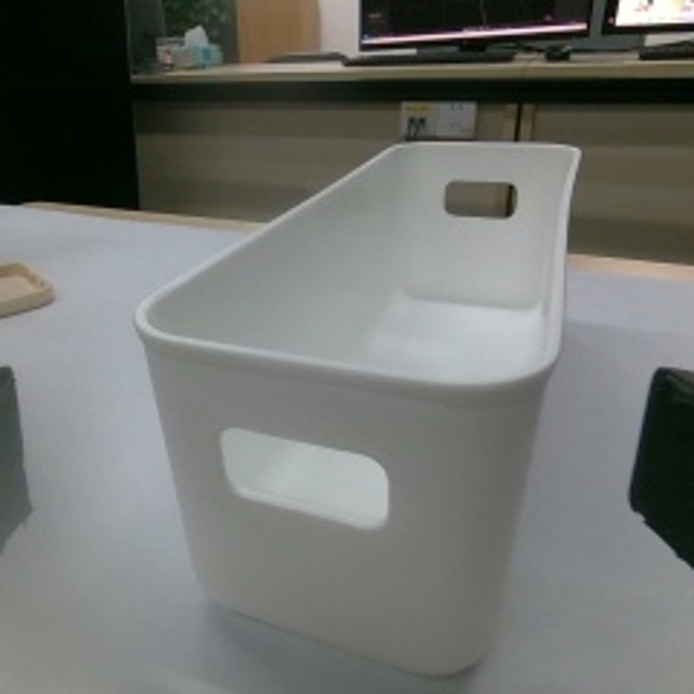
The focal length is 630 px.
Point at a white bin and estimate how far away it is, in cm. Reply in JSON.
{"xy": [351, 345], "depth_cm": 32.0}
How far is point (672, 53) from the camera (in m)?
1.344
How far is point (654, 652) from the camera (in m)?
0.176
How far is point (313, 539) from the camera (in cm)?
15.5
